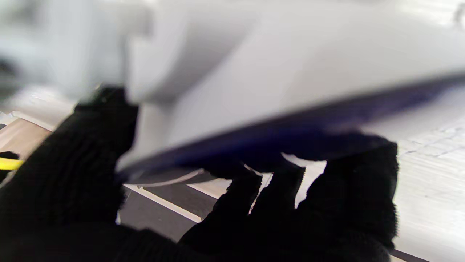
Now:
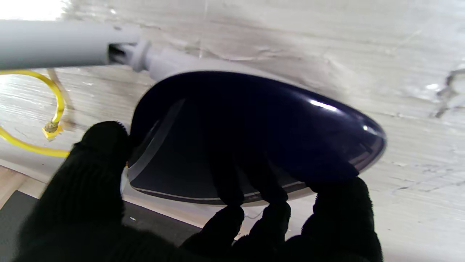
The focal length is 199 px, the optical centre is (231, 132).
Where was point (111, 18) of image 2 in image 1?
out of view
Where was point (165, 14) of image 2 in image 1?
out of view
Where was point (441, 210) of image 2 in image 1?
[449, 180]
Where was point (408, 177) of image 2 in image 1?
[416, 138]
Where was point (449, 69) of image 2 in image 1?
[458, 2]
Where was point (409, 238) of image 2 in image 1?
[414, 216]
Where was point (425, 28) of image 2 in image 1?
out of view
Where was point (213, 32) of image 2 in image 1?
out of view
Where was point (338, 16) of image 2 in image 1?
out of view
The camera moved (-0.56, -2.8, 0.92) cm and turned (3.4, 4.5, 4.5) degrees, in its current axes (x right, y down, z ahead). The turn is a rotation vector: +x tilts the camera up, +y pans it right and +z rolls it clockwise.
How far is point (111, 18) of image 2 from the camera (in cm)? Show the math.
In image 1: out of view, so can't triangulate
Depth by eye ~ 9.2 cm
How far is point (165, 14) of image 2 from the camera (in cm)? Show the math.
In image 1: out of view, so can't triangulate
Depth by eye ~ 8.4 cm
